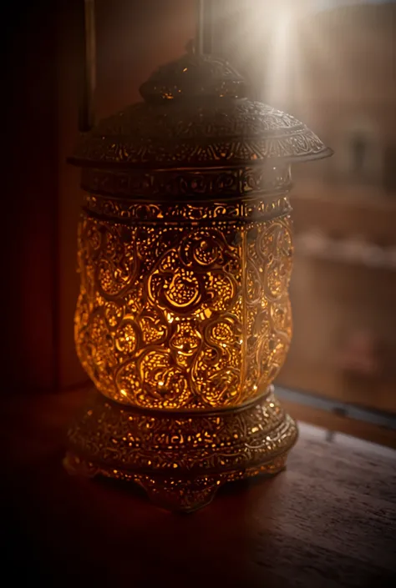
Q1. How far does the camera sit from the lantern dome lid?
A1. Around 65.4 centimetres

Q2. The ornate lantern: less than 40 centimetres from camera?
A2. No

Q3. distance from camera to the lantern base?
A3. Around 69.2 centimetres

